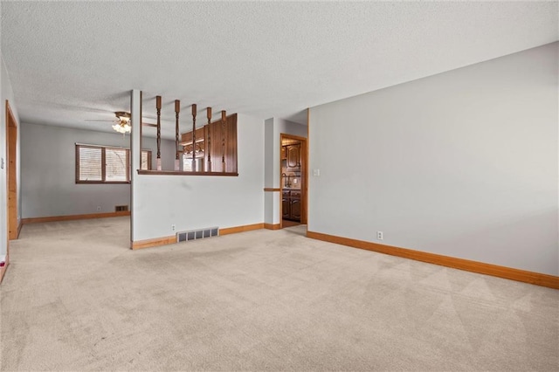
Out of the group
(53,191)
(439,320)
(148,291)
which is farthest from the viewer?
(53,191)

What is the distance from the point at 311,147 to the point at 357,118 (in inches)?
41.6

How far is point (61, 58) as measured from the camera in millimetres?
3109

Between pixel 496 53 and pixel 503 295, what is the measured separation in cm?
255

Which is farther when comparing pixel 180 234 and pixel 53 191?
pixel 53 191

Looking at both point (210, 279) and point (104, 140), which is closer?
point (210, 279)

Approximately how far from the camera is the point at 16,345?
5.64 feet

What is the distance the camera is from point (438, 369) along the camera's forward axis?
153 cm

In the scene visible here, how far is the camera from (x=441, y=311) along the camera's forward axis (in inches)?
87.5

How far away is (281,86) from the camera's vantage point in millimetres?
3982

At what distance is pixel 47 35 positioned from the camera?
2621mm

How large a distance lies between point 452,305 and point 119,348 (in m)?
2.62

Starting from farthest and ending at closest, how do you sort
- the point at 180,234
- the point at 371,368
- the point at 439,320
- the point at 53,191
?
1. the point at 53,191
2. the point at 180,234
3. the point at 439,320
4. the point at 371,368

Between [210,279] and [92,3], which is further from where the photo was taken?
[210,279]

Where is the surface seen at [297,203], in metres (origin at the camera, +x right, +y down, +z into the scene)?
(0.47, 0.45, 6.98)

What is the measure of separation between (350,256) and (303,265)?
33.1 inches

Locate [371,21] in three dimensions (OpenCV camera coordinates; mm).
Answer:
(819, -1464, 2373)

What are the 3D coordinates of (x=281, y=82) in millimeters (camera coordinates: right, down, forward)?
(31, -1491, 3844)

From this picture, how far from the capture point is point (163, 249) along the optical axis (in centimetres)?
423

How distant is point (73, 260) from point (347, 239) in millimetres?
4029

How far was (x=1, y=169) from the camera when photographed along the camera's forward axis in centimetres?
305

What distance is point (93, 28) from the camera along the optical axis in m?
2.50

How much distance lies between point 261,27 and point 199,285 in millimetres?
2598
